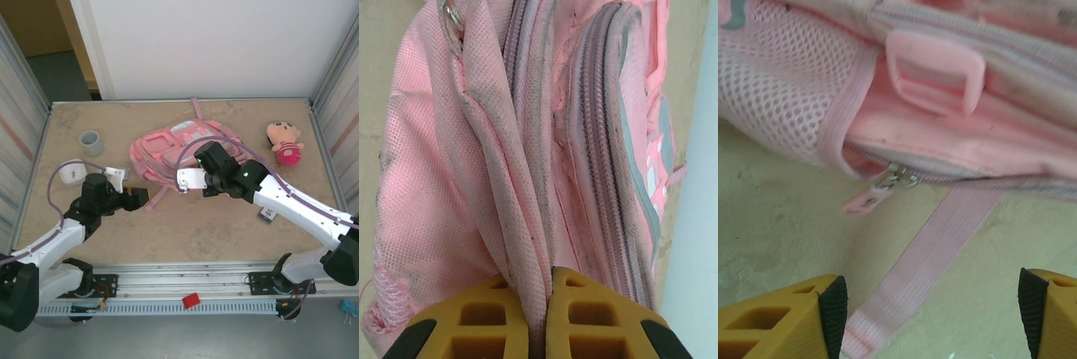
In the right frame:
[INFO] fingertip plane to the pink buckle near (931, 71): 3.4 centimetres
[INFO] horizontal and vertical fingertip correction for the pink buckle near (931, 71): Right by 0.0 centimetres, up by 6.1 centimetres
